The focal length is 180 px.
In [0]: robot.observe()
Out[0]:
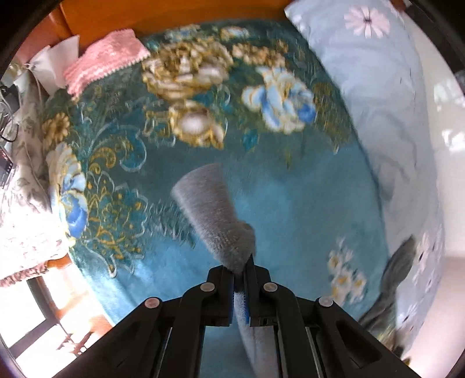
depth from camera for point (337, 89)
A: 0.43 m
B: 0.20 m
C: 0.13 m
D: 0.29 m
A
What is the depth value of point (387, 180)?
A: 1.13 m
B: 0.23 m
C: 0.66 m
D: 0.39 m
D
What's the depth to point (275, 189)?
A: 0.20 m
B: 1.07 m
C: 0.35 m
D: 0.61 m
C
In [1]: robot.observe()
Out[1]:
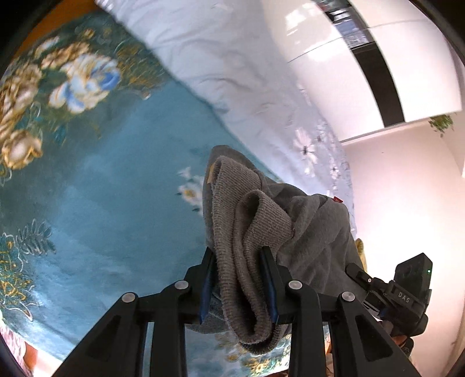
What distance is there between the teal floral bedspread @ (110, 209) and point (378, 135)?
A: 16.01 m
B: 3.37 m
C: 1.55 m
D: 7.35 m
B
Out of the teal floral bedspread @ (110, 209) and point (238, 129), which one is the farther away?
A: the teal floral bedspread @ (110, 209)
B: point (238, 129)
B
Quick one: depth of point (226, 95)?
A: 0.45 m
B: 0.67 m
A
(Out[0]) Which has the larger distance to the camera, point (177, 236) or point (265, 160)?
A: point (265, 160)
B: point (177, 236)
A
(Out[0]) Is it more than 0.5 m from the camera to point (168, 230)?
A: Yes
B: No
B
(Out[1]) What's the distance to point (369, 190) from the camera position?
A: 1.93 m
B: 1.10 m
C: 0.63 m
A
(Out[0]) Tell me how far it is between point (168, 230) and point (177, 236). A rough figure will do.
0.02 m.
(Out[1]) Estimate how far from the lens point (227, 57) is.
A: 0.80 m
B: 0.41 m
B
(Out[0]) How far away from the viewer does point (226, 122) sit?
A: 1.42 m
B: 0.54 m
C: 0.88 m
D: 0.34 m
D
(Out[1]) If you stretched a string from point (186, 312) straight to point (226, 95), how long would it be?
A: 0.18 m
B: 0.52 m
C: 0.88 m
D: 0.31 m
B
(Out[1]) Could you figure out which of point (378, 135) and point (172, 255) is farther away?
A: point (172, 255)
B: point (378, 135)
B
